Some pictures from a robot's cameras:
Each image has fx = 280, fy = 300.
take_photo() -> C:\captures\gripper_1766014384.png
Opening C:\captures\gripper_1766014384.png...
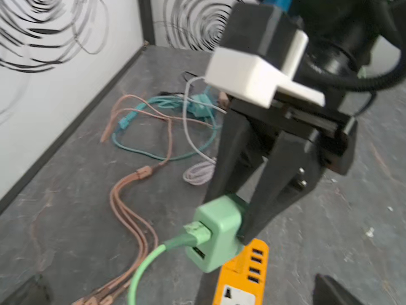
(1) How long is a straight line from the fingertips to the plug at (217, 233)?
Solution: approximately 9.9 centimeters
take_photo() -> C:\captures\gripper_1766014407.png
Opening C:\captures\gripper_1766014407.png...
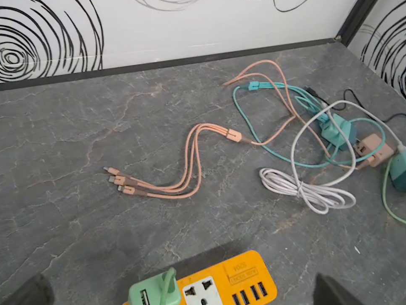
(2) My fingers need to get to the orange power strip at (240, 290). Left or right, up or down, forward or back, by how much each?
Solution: right: 6.2 centimeters / down: 18.2 centimeters / forward: 12.6 centimeters
